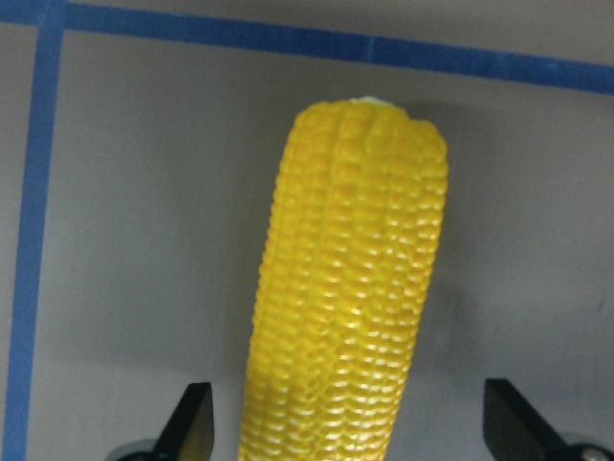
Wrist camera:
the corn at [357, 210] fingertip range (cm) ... 7.6
